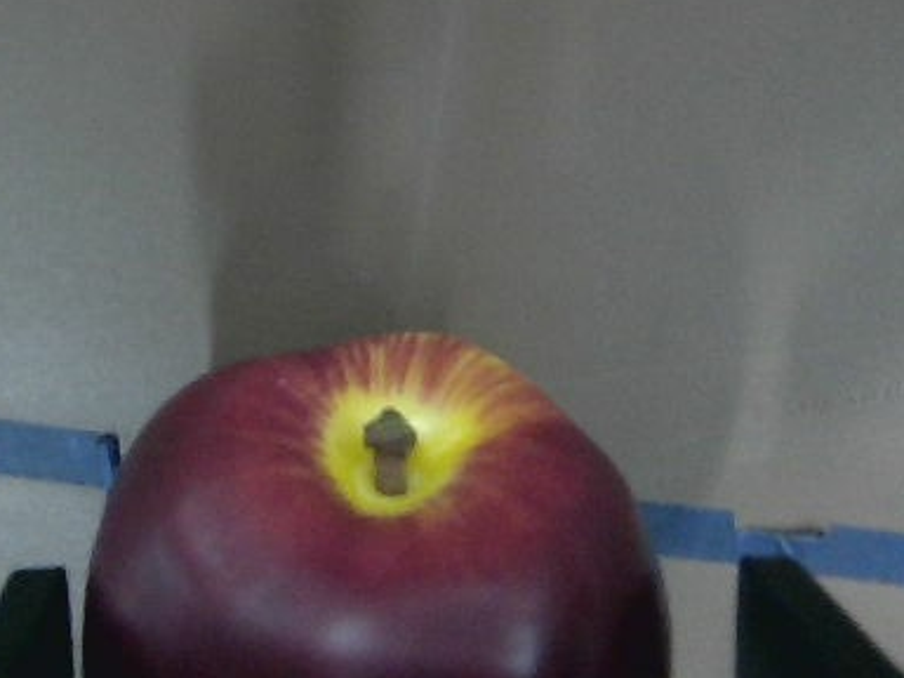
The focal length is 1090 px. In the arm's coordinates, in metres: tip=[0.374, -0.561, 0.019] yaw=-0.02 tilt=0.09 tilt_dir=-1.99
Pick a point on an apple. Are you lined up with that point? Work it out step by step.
Apple: at (366, 552)
Going straight down, the gripper lands at: (391, 512)
Gap right in the picture ≈ -0.005 m
Gap up in the picture ≈ 0.026 m, ignoring height (the point only appears below the landing spot because of the viewpoint)
Picture right, in the arm's axes = (cos(yaw), sin(yaw)) = (cos(-0.02), sin(-0.02)) = (1.000, -0.020)
Picture up, in the arm's axes = (-sin(yaw), cos(yaw)) = (0.020, 1.000)
Move = gap right * picture right + gap up * picture up = -0.005 * (1.000, -0.020) + 0.026 * (0.020, 1.000) = (-0.004, 0.026) m
Goal = tip + move = (0.374, -0.561) + (-0.004, 0.026) = (0.370, -0.535) m
Distance to move = sqrt((-0.004)^2 + 0.026^2) = 0.026 m
Lined up (within 0.02 m)? 0.026 >= 0.02, so no
